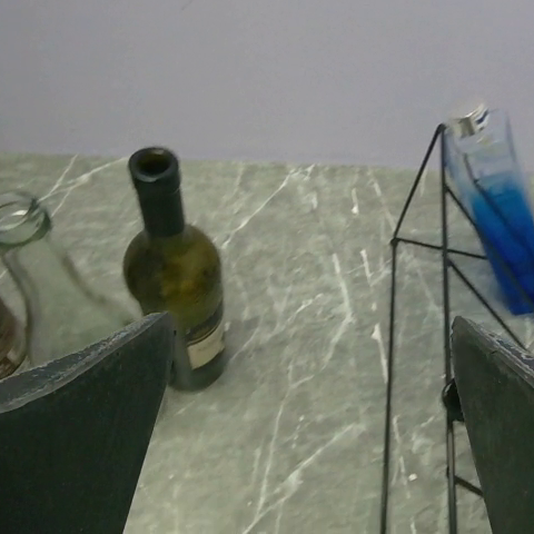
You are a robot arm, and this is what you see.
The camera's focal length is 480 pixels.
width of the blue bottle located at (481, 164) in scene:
2.3 inches
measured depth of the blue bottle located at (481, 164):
17.2 inches
